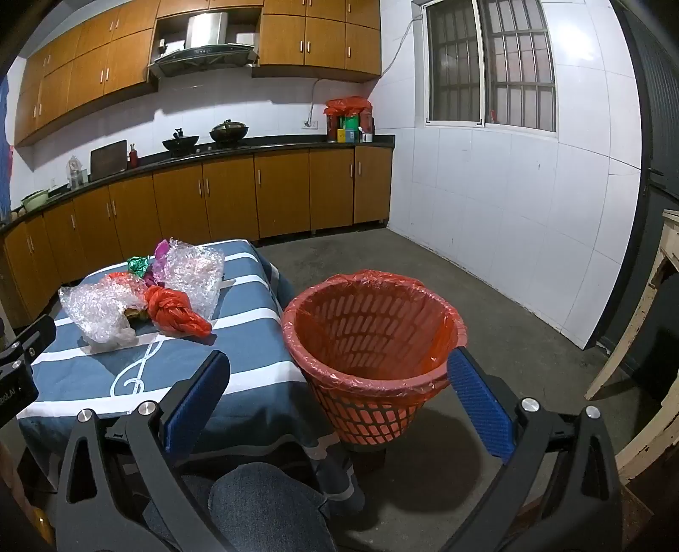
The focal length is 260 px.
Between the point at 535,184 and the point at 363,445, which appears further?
the point at 535,184

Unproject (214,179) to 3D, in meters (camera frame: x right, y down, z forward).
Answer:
(-0.875, -0.679, 1.586)

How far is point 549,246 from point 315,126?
7.179 feet

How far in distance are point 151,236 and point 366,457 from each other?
6.214ft

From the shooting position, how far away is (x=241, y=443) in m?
0.264

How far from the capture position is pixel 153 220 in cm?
148.8

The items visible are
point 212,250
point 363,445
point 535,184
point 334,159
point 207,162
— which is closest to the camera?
point 363,445

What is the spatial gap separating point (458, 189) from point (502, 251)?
0.509m

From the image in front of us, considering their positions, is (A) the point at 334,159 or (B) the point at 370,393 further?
(A) the point at 334,159

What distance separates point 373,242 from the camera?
2.061m

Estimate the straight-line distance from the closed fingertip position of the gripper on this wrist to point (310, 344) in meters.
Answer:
0.331

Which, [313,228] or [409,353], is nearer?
[409,353]

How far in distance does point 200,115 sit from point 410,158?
184.0 centimetres

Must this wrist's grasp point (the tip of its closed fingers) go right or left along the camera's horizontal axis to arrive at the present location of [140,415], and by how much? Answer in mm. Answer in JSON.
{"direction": "left", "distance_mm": 63}

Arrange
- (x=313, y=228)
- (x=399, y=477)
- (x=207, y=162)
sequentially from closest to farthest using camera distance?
(x=399, y=477)
(x=207, y=162)
(x=313, y=228)

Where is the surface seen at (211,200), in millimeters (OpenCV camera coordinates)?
(-912, -539, 1638)

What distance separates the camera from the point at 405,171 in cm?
199.0

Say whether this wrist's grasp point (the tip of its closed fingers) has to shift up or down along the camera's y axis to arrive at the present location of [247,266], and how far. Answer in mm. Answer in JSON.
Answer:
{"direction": "up", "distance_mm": 58}

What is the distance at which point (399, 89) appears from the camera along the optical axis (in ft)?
5.717

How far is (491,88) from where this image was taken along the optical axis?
117.2cm

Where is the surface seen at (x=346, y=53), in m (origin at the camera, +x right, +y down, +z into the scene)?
(0.057, -1.928, 1.649)

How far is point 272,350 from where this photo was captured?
1.070 feet

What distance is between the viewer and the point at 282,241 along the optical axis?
6.856 feet

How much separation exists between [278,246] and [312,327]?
161.9 centimetres

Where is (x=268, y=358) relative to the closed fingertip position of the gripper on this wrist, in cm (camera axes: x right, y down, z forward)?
(-9.2, 6.8, 18.4)

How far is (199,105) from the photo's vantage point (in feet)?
5.465

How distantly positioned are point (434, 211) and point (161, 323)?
6.074 feet
